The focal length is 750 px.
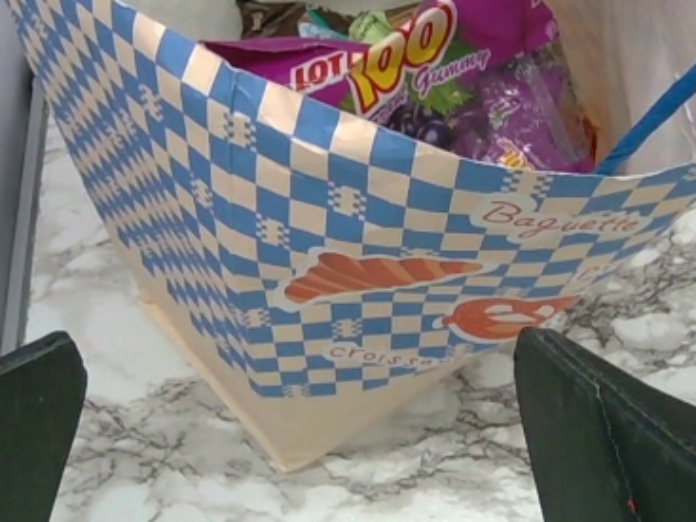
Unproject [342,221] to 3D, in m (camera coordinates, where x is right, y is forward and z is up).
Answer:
(-0.002, 0.220, 0.012)

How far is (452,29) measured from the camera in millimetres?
274

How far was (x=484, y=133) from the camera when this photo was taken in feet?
0.95

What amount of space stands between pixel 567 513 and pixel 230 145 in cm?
14.0

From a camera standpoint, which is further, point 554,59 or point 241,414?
point 241,414

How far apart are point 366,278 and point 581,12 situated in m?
0.13

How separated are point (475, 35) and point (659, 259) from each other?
0.751 feet

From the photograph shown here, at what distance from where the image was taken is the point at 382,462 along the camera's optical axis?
0.41 meters

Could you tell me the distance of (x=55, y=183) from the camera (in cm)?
54.0

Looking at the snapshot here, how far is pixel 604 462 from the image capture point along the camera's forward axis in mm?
104

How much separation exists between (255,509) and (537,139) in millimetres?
252

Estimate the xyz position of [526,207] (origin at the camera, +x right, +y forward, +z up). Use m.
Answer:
(0.047, 0.199, 0.014)

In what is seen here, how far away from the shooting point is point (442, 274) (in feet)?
0.80

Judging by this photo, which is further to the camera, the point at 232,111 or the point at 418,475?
the point at 418,475

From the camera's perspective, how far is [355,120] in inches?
7.68

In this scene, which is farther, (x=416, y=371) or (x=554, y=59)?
(x=416, y=371)

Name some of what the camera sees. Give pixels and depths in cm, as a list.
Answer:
- brown packet (270, 16): 45.6 cm
- purple packet (450, 63): 28.2 cm
- paper bag (346, 242): 23.0 cm

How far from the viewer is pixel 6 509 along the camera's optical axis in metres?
0.11
